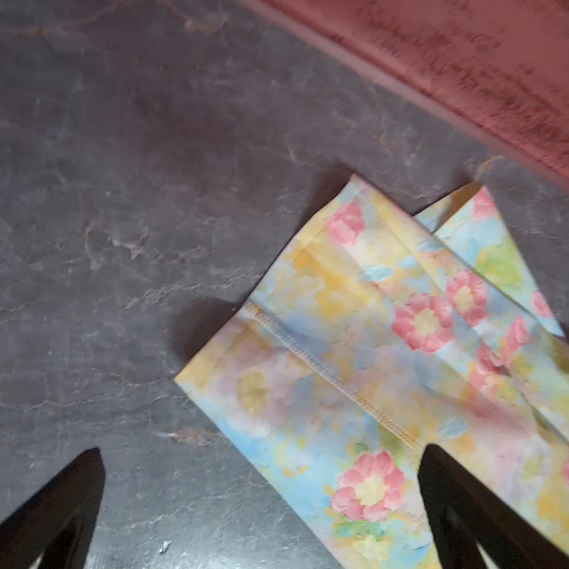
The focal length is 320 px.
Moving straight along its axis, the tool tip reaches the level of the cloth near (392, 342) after 14.6 centimetres.
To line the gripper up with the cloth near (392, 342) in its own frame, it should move 10.5 centimetres to the right and 6.8 centimetres down.
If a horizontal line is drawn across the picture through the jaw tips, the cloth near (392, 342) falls above it.
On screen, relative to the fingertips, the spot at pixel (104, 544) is lower.
